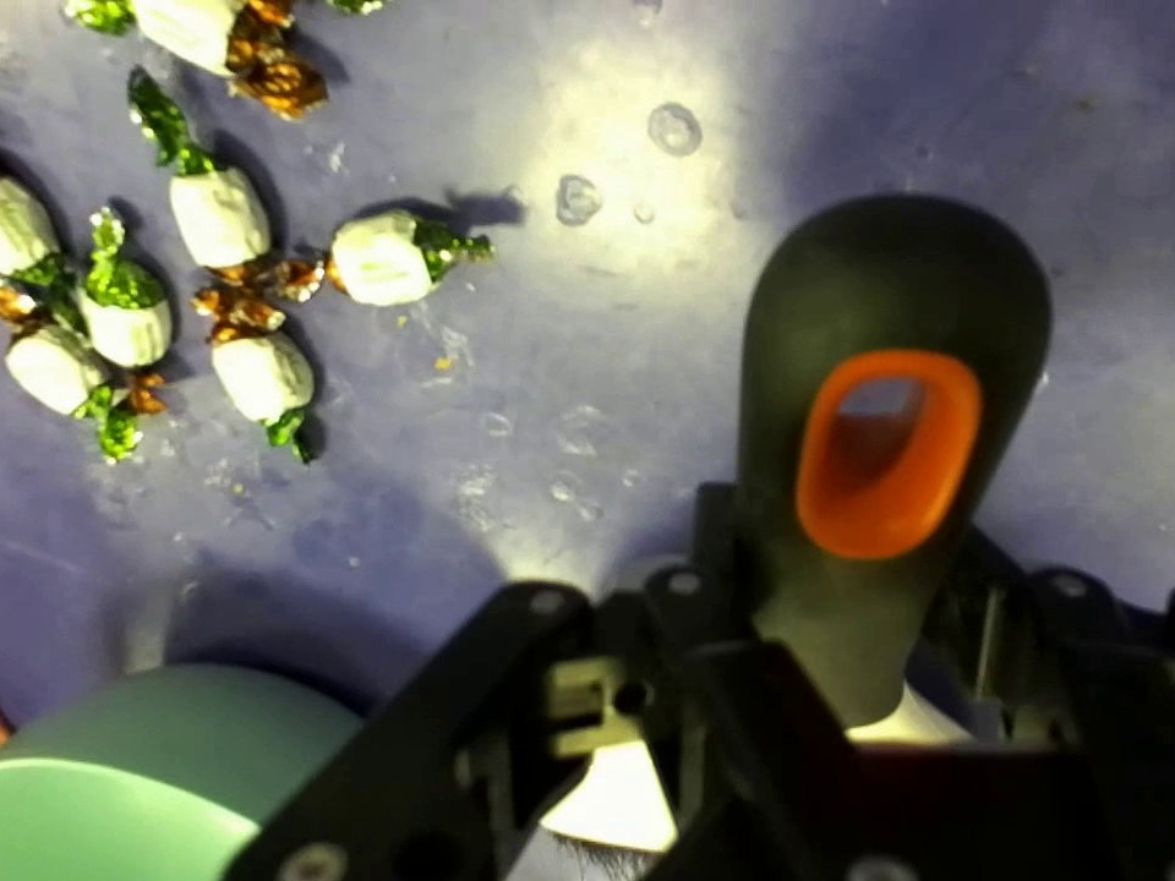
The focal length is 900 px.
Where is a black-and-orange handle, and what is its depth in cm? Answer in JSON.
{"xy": [903, 285], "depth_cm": 10.3}
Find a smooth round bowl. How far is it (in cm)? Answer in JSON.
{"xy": [87, 815], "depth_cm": 33.9}
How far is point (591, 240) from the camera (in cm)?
21.1
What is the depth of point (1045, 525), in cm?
22.8
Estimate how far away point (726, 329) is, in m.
0.216
